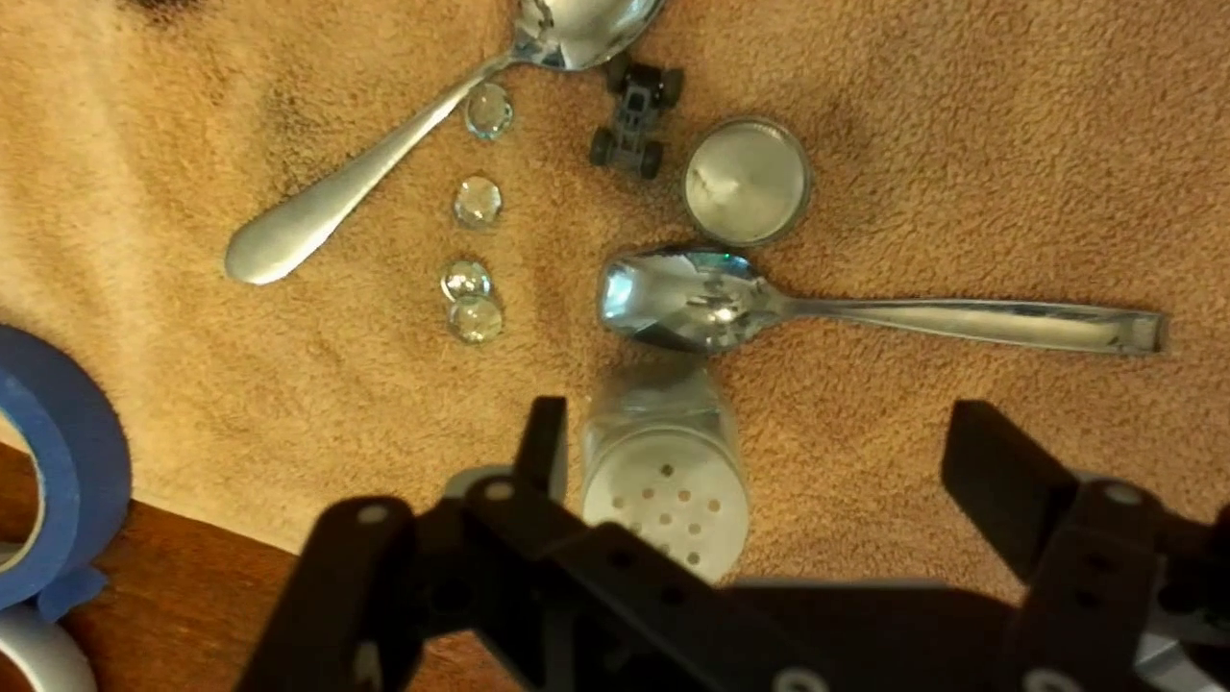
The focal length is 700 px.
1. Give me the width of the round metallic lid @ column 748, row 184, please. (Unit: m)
0.043
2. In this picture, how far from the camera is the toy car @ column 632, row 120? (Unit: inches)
9.4
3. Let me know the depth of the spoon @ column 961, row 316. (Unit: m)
0.254
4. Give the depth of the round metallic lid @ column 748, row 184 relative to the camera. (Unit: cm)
25.1
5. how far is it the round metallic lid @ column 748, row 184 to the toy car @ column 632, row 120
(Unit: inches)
1.9
